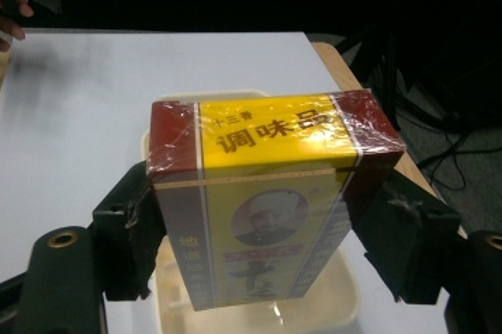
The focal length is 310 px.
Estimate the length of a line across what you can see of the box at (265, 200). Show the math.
Real size ≈ 5.1 cm
Edges: (161, 206), (373, 194)
Apparent size = sqrt((373 - 161)^2 + (206 - 194)^2) = 212 px
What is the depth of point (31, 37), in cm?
47.0
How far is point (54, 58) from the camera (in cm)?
44.9
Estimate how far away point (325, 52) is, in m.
0.589
